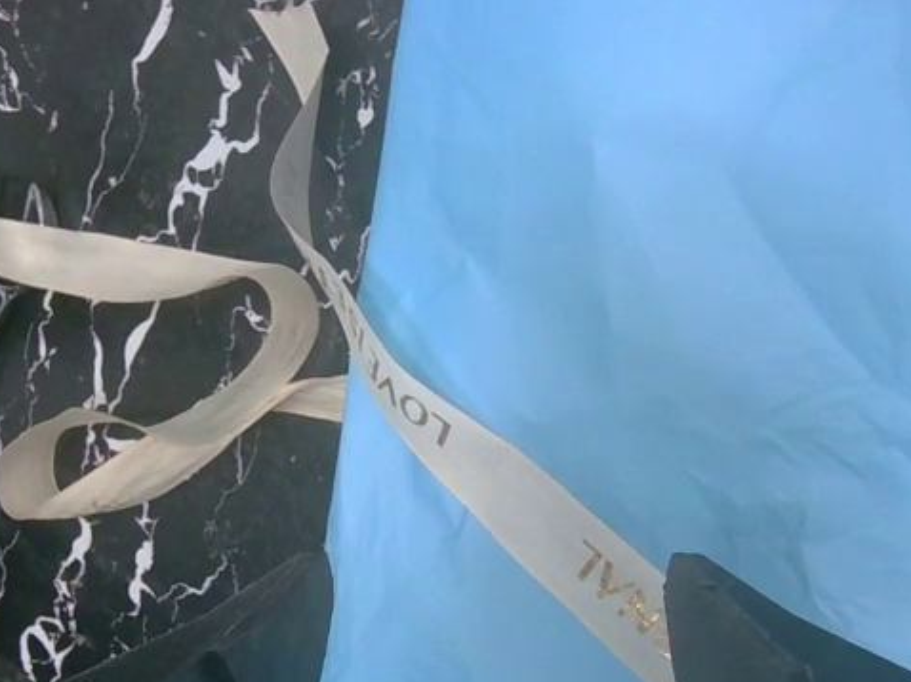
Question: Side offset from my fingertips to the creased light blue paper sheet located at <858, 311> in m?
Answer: Something like 0.085 metres to the right.

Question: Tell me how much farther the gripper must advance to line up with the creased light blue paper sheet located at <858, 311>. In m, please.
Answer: 0.058 metres or so.

